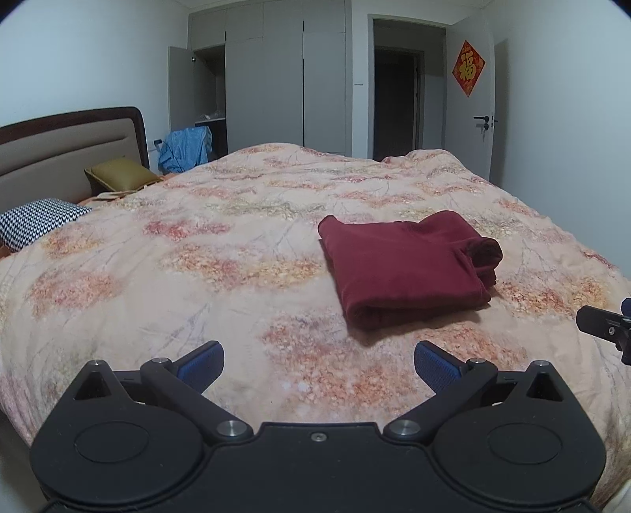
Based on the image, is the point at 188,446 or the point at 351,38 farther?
the point at 351,38

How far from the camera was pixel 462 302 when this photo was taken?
1.099 ft

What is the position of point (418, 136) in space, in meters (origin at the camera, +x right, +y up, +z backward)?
(1.457, 2.015, -3.867)

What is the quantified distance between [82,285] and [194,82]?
3.29m

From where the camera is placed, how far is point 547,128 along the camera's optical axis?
1499mm

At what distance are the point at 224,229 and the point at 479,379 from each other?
0.59m

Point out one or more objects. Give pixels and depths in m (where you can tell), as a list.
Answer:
- dark red garment (402, 264): 0.376 m
- grey wardrobe (284, 75): 2.458 m
- houndstooth pillow (38, 221)
- olive cushion (118, 176): 1.383 m
- flowered bedspread (237, 253): 0.503 m
- white door (469, 99): 2.029 m

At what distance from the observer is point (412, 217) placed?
2.225 feet

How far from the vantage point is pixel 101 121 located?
1.33 metres

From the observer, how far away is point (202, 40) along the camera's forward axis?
2.28 meters

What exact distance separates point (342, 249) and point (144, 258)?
0.36 meters

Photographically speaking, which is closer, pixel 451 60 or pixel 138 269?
pixel 138 269

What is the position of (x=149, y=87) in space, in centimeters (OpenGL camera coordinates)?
(-155.7, 168.8, -194.8)

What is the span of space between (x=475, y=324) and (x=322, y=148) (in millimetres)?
2823

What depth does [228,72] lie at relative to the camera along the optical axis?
2460mm

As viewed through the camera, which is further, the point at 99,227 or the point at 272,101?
the point at 272,101

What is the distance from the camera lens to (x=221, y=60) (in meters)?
2.72

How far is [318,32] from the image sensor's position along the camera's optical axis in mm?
2213
